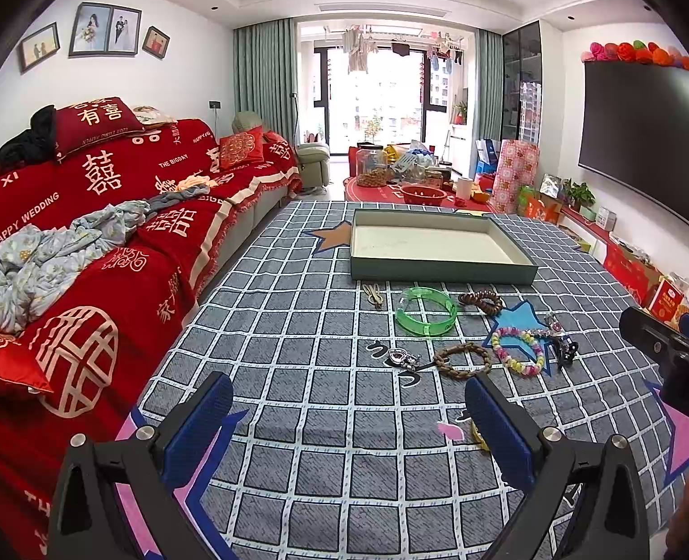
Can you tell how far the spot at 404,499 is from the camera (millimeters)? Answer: 144 mm.
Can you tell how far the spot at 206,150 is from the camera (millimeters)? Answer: 1882 mm.
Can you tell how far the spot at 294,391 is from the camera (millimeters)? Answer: 230 mm.
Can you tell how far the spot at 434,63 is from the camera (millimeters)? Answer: 3520 mm.
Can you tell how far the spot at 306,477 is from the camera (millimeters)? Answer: 161 mm.
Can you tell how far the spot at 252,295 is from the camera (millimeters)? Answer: 361 mm.
